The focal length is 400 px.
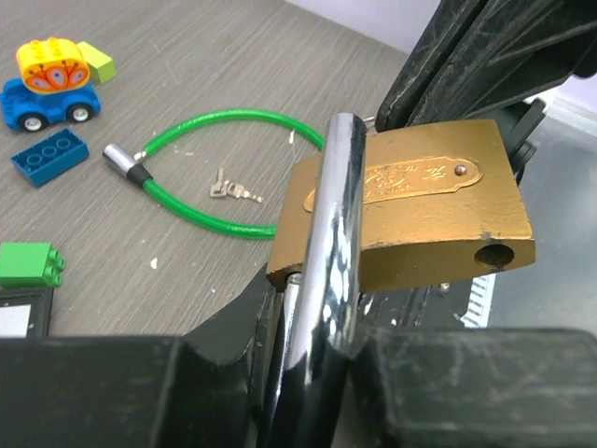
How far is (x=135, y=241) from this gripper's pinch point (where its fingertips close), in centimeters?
28.8

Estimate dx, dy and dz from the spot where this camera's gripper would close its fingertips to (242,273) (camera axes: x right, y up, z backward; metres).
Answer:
(-0.052, -0.030, -0.244)

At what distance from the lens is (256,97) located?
53.4 centimetres

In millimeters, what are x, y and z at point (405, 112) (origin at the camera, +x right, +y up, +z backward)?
(34, 36, -130)

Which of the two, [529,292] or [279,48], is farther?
[279,48]

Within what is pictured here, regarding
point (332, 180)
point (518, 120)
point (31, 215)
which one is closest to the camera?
point (332, 180)

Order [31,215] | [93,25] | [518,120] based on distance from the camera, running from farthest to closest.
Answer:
[93,25] > [31,215] > [518,120]

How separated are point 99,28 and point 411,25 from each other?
18.45 inches

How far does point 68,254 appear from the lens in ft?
1.223

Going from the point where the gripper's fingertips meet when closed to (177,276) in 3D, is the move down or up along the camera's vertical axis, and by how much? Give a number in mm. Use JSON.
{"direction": "down", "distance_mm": 31}

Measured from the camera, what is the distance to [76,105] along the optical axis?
1.452 feet

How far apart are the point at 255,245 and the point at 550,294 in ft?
1.082

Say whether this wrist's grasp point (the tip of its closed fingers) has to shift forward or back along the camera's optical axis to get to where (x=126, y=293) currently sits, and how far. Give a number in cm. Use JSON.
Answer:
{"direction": "forward", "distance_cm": 21.3}

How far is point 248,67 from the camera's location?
1.853 feet

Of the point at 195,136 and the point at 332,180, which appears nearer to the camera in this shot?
the point at 332,180

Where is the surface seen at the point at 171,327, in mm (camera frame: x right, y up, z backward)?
(-112, -91, -354)

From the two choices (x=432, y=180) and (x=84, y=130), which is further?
(x=84, y=130)

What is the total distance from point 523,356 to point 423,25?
0.711 m

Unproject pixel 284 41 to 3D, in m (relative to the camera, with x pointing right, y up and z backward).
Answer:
(-0.022, 0.279, -0.615)

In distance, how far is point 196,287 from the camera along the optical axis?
0.377 m

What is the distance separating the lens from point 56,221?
15.29 inches

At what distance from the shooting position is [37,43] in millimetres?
407

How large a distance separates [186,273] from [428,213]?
12.66 inches

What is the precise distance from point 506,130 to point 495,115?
2.0cm

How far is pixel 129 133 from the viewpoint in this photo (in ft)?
1.519

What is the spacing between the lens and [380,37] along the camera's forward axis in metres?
0.676

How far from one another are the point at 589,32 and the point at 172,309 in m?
0.342
